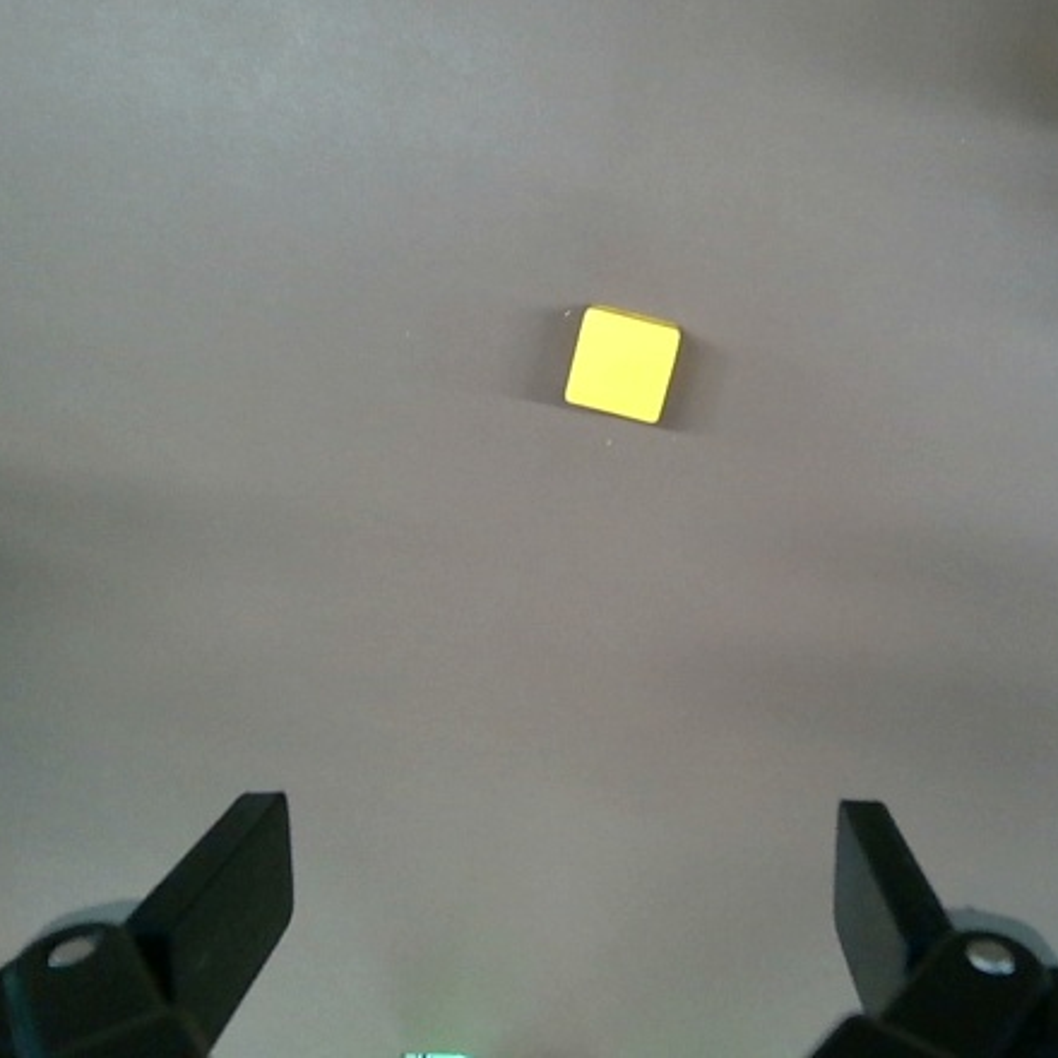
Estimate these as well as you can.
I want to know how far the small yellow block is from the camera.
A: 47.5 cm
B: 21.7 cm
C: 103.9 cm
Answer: A
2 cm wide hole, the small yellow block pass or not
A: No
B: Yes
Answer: A
